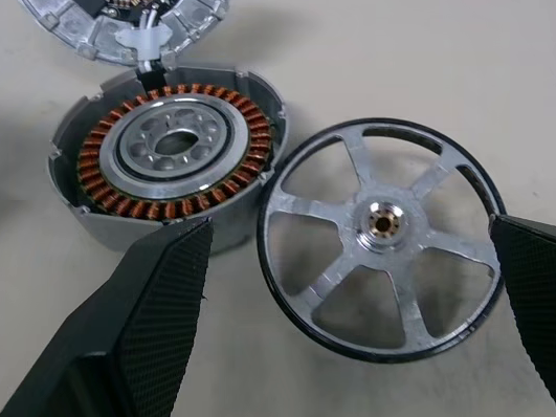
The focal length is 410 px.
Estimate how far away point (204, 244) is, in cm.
9.6
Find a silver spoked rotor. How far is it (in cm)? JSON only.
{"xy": [384, 227], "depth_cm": 13.9}
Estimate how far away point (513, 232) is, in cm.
9.1
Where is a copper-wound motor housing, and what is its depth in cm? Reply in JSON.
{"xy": [118, 217], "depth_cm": 14.1}
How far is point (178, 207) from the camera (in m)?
0.151
